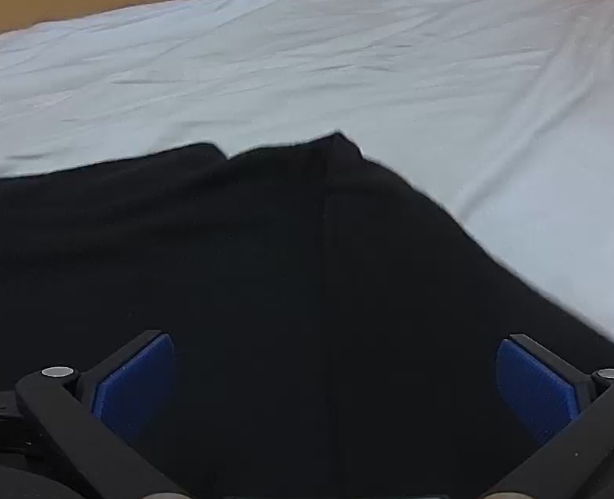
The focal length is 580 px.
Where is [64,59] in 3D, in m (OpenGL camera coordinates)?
(-0.261, 0.196, -0.558)

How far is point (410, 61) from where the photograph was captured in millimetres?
538

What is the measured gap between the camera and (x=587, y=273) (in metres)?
0.301

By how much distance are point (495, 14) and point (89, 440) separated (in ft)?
2.315

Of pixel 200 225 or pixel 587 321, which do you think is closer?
pixel 587 321

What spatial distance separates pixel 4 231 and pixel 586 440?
33.0 cm

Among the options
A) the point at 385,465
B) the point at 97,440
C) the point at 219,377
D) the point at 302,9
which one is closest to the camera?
the point at 97,440

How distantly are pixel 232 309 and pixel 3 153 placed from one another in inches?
10.53

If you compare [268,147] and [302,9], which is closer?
[268,147]

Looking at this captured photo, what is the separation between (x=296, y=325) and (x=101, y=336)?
3.60 inches

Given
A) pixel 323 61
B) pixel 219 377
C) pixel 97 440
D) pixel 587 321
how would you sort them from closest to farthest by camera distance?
pixel 97 440
pixel 219 377
pixel 587 321
pixel 323 61

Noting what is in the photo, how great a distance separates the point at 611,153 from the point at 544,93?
0.325 feet

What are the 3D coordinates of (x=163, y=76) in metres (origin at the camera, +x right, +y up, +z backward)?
(-0.136, 0.160, -0.519)

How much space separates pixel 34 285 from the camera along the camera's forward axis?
0.934 feet

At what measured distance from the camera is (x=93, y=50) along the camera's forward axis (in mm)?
573

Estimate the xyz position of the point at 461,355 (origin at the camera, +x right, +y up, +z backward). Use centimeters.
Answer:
(6.5, -4.6, -24.0)

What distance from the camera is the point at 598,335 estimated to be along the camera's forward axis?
0.850 feet

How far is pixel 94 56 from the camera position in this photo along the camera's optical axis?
563 millimetres

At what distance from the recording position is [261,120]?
43.9 cm

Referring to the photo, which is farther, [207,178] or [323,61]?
[323,61]

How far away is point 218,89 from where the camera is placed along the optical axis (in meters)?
0.496

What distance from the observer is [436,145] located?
40.5 centimetres

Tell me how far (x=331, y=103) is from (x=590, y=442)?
0.418 meters
